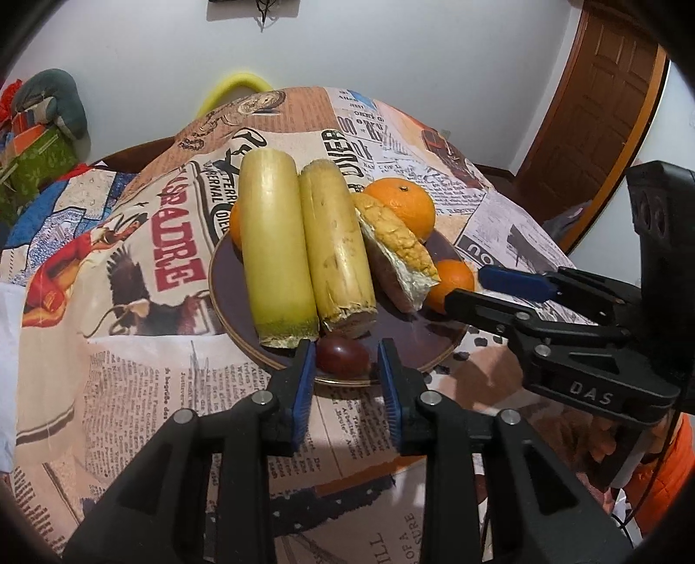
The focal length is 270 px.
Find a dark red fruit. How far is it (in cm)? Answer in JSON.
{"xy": [343, 356], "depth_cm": 12.2}
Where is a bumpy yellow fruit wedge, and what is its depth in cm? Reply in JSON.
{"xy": [400, 243], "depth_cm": 15.3}
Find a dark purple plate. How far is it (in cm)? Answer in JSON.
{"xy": [417, 343], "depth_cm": 15.8}
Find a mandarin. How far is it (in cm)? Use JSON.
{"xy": [454, 282], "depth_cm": 15.7}
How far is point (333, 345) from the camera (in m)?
0.124
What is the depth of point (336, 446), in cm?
12.4
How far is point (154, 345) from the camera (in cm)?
12.8
